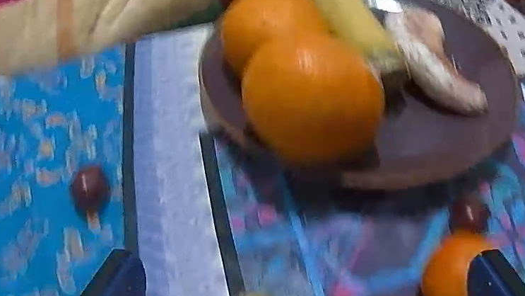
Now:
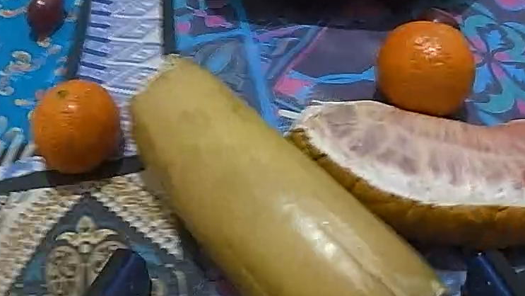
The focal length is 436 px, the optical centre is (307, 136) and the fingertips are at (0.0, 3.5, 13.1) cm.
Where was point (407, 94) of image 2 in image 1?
out of view
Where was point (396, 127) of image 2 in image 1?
out of view
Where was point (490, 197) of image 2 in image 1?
out of view
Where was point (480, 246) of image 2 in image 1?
out of view
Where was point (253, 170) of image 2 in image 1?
out of view
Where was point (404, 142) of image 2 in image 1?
out of view
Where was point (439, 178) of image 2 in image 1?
out of view
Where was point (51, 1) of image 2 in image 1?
[94, 181]
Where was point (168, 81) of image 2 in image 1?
out of view
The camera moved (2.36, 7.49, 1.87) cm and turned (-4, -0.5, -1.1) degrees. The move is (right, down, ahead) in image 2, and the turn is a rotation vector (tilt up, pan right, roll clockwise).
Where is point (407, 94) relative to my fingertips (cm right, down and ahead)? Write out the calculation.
In image 1: out of view, so can't triangulate
Depth ≈ 14.6 cm
Right of the camera = (x - centre x) * depth / focal length = (407 - 307) * 14.6 / 436 = 3.3 cm
Down from the camera = (y - centre y) * depth / focal length = (94 - 136) * 14.6 / 436 = -1.4 cm
Offset = (right, down, depth) - fingertips = (3.3, -1.4, 14.6) - (0.0, 3.5, 13.1) = (3.3, -4.9, 1.5) cm
Between the fingers? no
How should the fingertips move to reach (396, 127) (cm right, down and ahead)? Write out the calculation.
In image 1: out of view, so can't triangulate
Depth ≈ 13.6 cm
Right of the camera = (x - centre x) * depth / focal length = (396 - 307) * 13.6 / 436 = 2.8 cm
Down from the camera = (y - centre y) * depth / focal length = (127 - 136) * 13.6 / 436 = -0.3 cm
Offset = (right, down, depth) - fingertips = (2.8, -0.3, 13.6) - (0.0, 3.5, 13.1) = (2.8, -3.8, 0.5) cm
Between the fingers? no
